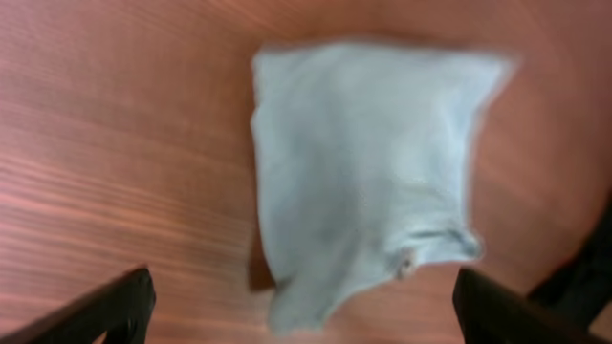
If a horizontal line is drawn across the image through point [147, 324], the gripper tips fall above it.
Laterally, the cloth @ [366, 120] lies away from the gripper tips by 2.0 inches to the right.
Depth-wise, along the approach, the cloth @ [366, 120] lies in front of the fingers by 7.1 inches.
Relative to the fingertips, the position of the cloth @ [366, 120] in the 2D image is higher.
